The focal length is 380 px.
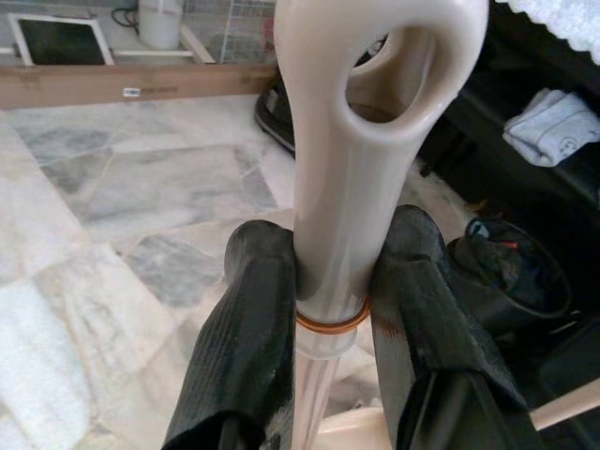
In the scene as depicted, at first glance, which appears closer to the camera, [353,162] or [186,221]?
[353,162]

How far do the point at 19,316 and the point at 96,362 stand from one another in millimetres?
183

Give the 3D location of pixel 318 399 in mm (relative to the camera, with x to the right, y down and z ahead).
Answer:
(5, 64, 139)

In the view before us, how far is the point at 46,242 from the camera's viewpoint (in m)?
0.876

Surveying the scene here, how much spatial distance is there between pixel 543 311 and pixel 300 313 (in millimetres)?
953

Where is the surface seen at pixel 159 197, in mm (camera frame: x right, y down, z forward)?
(-397, -73, 1053)

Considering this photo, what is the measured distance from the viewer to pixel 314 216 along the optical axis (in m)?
0.078

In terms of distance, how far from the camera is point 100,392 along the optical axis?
0.725m

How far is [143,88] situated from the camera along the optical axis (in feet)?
4.113

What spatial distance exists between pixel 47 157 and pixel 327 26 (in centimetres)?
117.6

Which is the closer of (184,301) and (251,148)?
(184,301)

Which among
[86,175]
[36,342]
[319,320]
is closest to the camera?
[319,320]

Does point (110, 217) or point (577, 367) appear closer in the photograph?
point (577, 367)

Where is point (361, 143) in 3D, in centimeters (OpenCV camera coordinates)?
(0.9, -1.3, 6.3)

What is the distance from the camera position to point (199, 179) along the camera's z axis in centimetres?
114.1

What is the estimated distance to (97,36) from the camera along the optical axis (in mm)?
1268

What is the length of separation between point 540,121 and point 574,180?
16.1cm

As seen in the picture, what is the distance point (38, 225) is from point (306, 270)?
3.345 feet

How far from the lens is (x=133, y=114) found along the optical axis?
1228mm

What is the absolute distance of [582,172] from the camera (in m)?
0.907

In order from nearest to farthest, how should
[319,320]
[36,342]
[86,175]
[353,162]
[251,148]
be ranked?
[353,162]
[319,320]
[36,342]
[86,175]
[251,148]

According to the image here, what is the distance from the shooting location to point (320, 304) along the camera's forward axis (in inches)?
3.61

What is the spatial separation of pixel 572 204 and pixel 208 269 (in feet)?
2.985
